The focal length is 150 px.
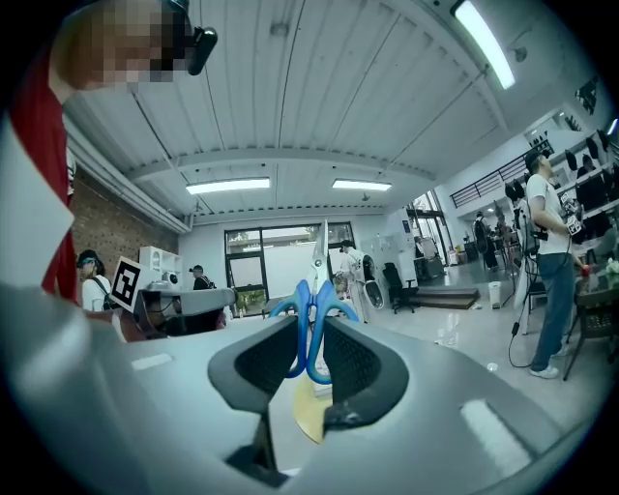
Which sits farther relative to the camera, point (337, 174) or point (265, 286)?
point (265, 286)

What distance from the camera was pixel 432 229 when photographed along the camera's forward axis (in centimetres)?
461.8

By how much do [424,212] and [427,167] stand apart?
3059 millimetres

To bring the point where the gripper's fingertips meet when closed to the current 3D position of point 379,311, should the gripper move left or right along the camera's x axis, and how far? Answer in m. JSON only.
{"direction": "right", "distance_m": 1.558}

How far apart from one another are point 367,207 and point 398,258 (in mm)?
1723

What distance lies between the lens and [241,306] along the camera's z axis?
10.156ft

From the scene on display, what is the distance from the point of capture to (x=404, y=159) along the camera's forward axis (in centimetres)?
208.2

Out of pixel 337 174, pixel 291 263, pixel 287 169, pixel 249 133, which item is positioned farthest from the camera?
pixel 291 263

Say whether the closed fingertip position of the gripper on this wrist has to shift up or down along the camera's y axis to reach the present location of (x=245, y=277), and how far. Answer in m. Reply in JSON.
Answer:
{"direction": "down", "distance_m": 0.749}

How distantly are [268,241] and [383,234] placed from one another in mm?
3333

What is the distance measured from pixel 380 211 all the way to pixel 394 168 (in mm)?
2153

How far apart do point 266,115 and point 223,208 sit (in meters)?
2.320

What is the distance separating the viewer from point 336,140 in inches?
66.38

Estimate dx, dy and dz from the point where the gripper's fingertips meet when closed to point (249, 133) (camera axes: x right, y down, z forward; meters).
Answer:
(-0.720, -1.349, 1.267)

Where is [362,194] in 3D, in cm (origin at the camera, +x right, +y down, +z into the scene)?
(123.5, -122.3, 332.5)

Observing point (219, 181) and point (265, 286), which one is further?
point (265, 286)

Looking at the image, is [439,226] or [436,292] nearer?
[436,292]

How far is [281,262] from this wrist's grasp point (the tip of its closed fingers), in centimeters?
353.9

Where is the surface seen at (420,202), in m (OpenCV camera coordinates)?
(4.198, -1.641, 4.729)

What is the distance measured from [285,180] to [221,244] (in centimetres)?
221.4

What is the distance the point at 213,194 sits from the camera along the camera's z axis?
2337 millimetres

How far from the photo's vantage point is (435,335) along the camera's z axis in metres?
1.422

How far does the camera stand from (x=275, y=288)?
3.356 metres

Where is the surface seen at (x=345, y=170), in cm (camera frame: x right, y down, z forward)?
(60.3, -130.9, 235.6)

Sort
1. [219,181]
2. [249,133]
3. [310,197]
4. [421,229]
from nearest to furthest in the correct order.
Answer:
[249,133] → [219,181] → [310,197] → [421,229]

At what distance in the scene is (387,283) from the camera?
319.5cm

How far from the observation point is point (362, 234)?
4008 millimetres
